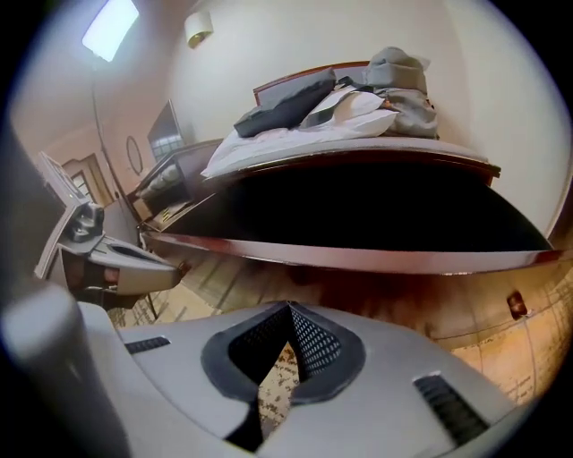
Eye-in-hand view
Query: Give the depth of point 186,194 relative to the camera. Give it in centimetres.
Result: 82.4
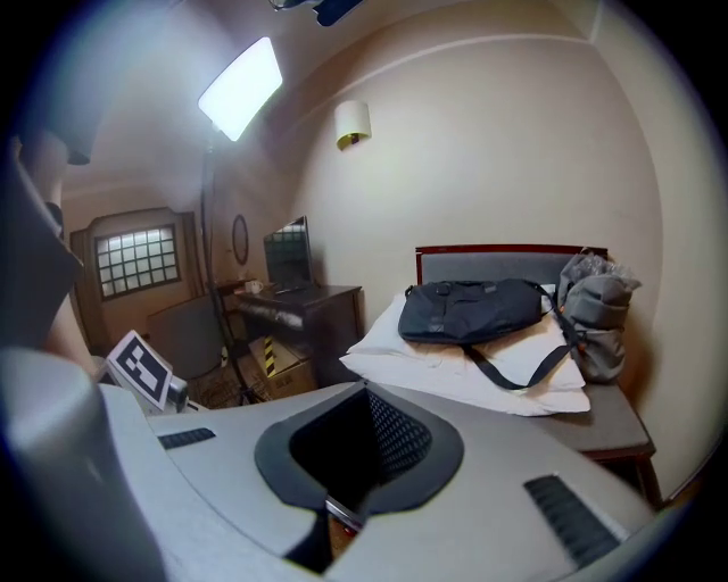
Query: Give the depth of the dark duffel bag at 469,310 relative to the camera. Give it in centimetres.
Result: 50.5
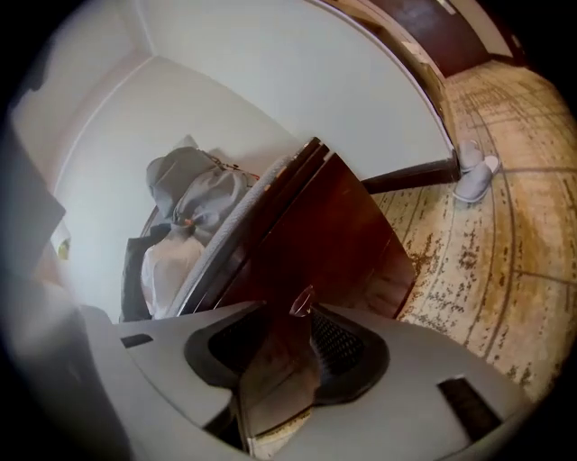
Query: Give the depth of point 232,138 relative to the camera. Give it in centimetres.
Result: 64.5
